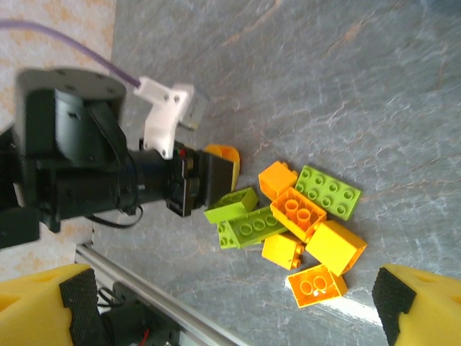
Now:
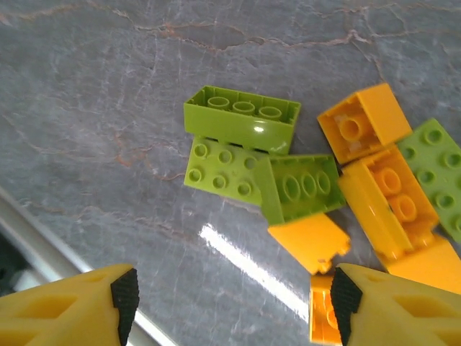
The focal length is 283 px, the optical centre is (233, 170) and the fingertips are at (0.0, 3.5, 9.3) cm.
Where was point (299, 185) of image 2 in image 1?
[251, 226]
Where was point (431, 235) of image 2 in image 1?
[317, 223]
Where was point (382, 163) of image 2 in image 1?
[286, 199]
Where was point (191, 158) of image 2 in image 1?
[219, 235]
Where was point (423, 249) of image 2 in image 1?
[314, 232]
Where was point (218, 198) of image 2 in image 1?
[241, 249]
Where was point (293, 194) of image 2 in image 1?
[248, 232]
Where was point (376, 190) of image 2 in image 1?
[281, 214]
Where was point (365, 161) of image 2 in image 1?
[271, 203]
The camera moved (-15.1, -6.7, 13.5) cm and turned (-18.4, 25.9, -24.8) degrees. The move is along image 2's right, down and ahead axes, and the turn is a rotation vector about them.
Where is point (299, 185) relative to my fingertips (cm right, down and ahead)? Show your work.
Same point in image 1: (251, 226)
Lens distortion: small
With the camera's turn undone = (251, 226) rotated by (18.4, -25.9, 24.8) degrees = (113, 109)
Shift in x = 113 − 299 = -186 px
Pixels from centre = 113 − 233 = -120 px
Depth = (focal length × move right − pixels from centre × move ahead) / shift = (283 × (-15.1) − (-120) × 13.5) / (-186) = (-4273.3 − (-1620)) / (-186) = -2653.3 / (-186) = 14.3 cm
Right of the camera = (x − centre x) × depth / focal length = (299 − 233) × 14.3 / 283 = 3.3 cm
Down from the camera = (y − centre y) × depth / focal length = (185 − 170) × 14.3 / 283 = 0.8 cm
Offset = (right, down, depth) − fingertips = (3.3, 0.8, 14.3) − (0.0, 3.5, 9.3) = (3.3, -2.7, 5.0) cm
Between the fingers? no
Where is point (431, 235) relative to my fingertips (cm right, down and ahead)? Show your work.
Same point in image 1: (317, 223)
Lens distortion: small
With the camera's turn undone = (317, 223) rotated by (18.4, -25.9, 24.8) degrees = (179, 134)
Shift in x = 179 − 431 = -252 px
Pixels from centre = 179 − 233 = -54 px
Depth = (focal length × move right − pixels from centre × move ahead) / shift = (283 × (-15.1) − (-54) × 13.5) / (-252) = (-4273.3 − (-729)) / (-252) = -3544.3 / (-252) = 14.1 cm
Right of the camera ≈ 10.1 cm
Down from the camera ≈ 3.2 cm
Offset = (right, down, depth) − fingertips = (10.1, 3.2, 14.1) − (0.0, 3.5, 9.3) = (10.1, -0.3, 4.8) cm
Between the fingers? no
